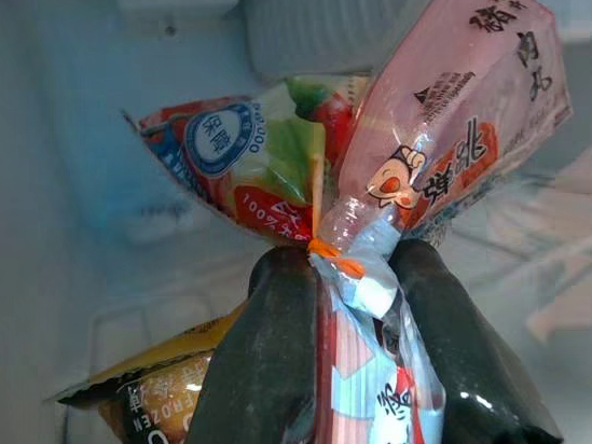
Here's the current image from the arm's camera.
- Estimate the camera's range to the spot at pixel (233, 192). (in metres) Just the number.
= 0.094
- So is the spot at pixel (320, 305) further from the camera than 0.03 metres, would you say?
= Yes.
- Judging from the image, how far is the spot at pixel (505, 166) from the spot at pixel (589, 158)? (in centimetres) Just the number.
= 23.8
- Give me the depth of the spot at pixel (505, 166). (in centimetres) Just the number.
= 9.2
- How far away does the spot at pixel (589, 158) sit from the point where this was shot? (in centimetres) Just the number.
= 27.6
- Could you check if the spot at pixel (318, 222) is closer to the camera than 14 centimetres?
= Yes.
